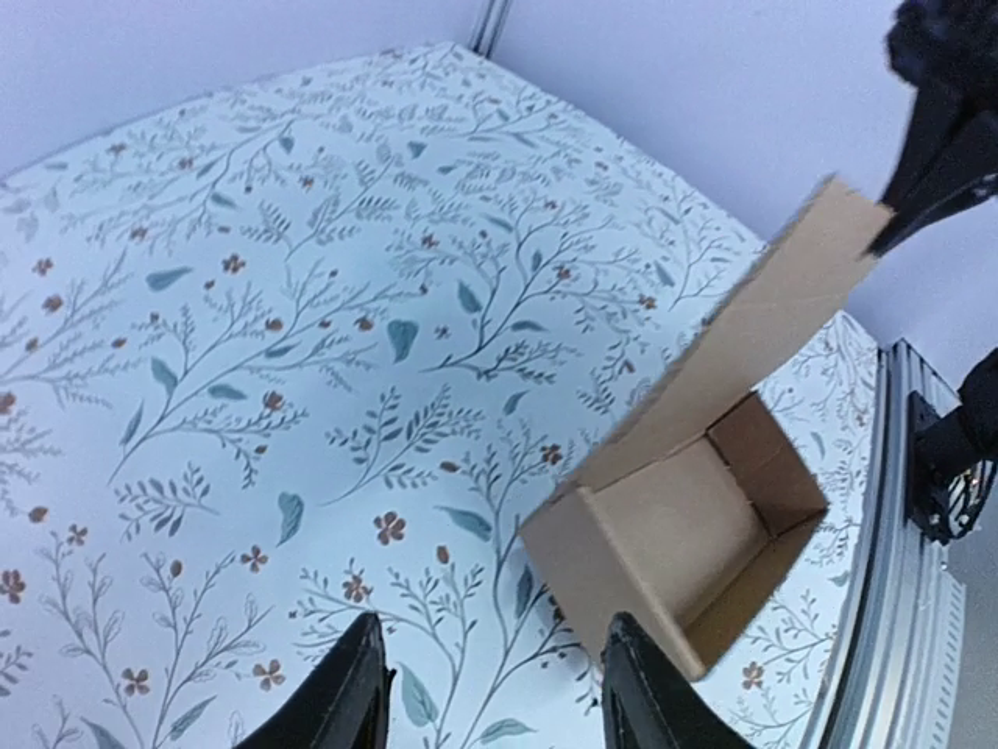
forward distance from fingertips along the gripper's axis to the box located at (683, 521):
16.2 centimetres
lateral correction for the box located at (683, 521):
right
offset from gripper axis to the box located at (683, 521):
right 10.9 centimetres / down 11.6 centimetres
